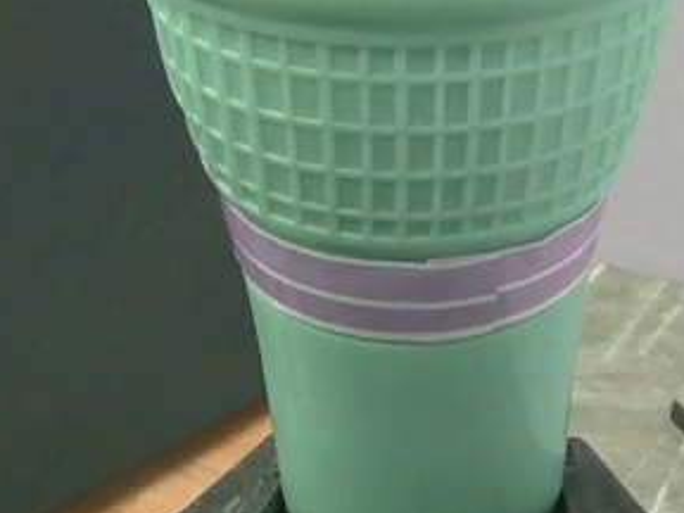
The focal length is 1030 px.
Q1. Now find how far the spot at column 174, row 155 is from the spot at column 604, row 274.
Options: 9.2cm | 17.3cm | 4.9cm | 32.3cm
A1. 32.3cm

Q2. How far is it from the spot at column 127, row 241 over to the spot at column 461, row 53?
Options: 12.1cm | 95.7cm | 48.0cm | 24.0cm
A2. 48.0cm

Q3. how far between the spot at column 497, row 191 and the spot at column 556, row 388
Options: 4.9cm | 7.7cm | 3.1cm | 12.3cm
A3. 3.1cm

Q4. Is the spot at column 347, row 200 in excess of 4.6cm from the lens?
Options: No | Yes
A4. Yes

